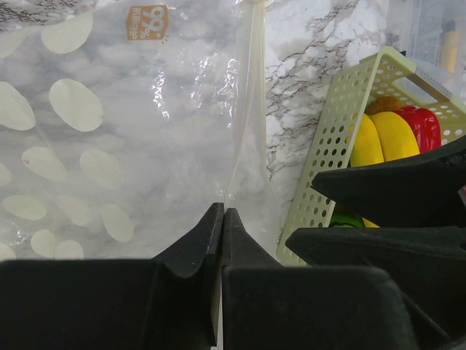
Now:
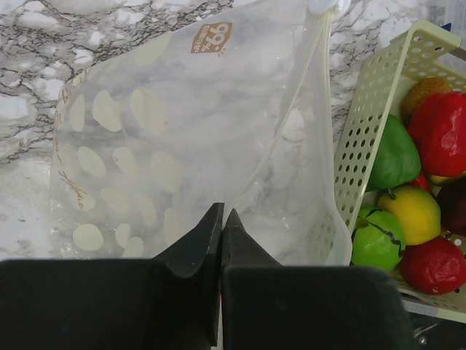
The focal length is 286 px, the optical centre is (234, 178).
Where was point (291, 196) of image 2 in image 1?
[265, 199]
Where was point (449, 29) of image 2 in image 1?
[405, 56]
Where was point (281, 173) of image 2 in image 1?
[256, 176]
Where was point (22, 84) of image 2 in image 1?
out of view
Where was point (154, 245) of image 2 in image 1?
[127, 248]
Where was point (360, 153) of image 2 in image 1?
[331, 161]
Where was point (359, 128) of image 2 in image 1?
[329, 138]
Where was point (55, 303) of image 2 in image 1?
on the gripper
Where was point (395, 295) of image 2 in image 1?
on the gripper
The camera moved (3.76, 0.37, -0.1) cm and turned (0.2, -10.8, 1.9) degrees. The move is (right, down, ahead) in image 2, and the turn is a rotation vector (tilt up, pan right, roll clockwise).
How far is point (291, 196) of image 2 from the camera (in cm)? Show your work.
In image 1: (265, 199)
Lens distortion: small
Without the rotation = (265, 199) rotated by (-0.2, 10.8, -1.9) degrees = (322, 199)
Disparity in x = 322 - 291 = 31 px
Pixels from centre = 322 - 234 = 88 px
Depth = (focal length * move right - pixels from centre * move ahead) / disparity = (286 * 3.76 - 88 * (-0.1)) / 31 = (1075.36 - (-8.8)) / 31 = 1084.16 / 31 = 35.0 cm
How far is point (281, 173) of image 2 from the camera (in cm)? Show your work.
In image 1: (256, 176)
Lens distortion: small
Without the rotation = (256, 176) rotated by (-0.2, 10.8, -1.9) degrees = (312, 175)
Disparity in x = 312 - 281 = 31 px
Pixels from centre = 312 - 234 = 78 px
Depth = (focal length * move right - pixels from centre * move ahead) / disparity = (286 * 3.76 - 78 * (-0.1)) / 31 = (1075.36 - (-7.8)) / 31 = 1083.16 / 31 = 34.9 cm
